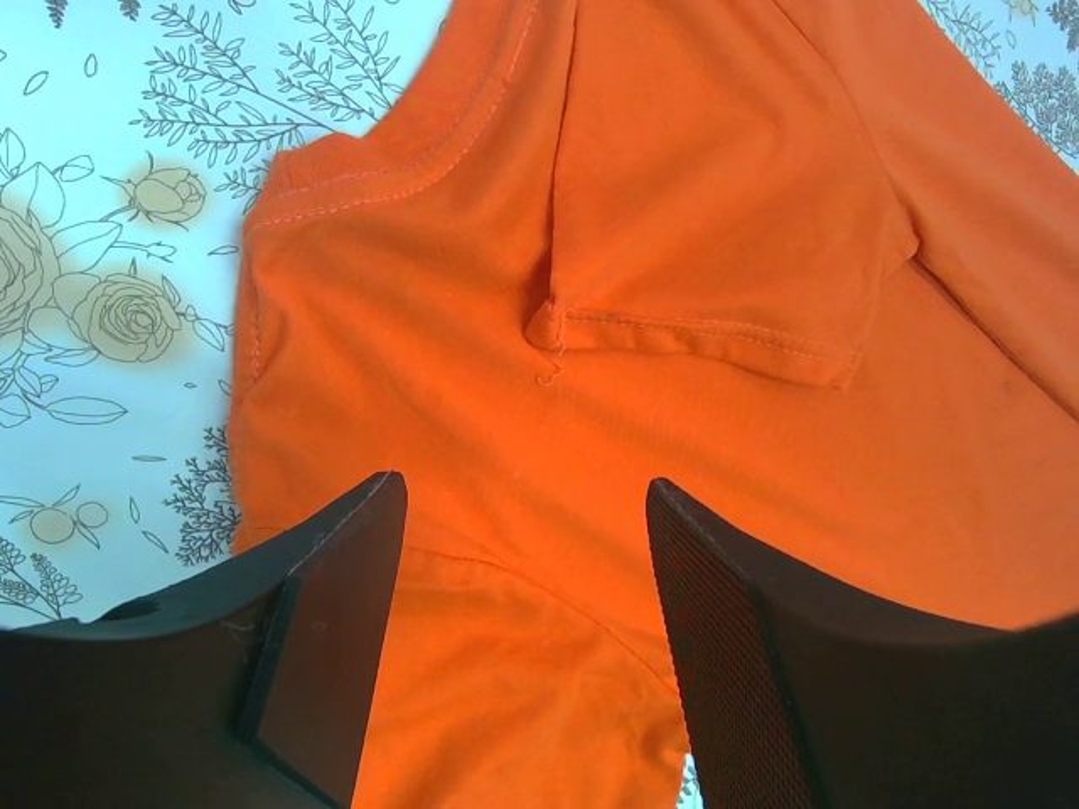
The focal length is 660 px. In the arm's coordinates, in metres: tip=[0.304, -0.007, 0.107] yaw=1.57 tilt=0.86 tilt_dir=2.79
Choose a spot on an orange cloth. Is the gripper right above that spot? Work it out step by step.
Orange cloth: at (744, 251)
Going straight down, the gripper lands at: (432, 444)
Error right in the image ≈ 0.122 m
Error up in the image ≈ 0.071 m
Image right, in the arm's axes = (cos(yaw), sin(yaw)) = (cos(1.57), sin(1.57)) = (0.001, 1.000)
Image up, in the arm's axes = (-sin(yaw), cos(yaw)) = (-1.000, 0.001)
Move = error right · image right + error up · image up = 0.122 · (0.001, 1.000) + 0.071 · (-1.000, 0.001) = (-0.071, 0.122) m
Goal = tip + move = (0.304, -0.007) + (-0.071, 0.122) = (0.233, 0.115) m
Length of the move = √((-0.071)² + 0.122²) = 0.141 m
Lined up (within 0.02 m)? 0.141 ≥ 0.02, so no
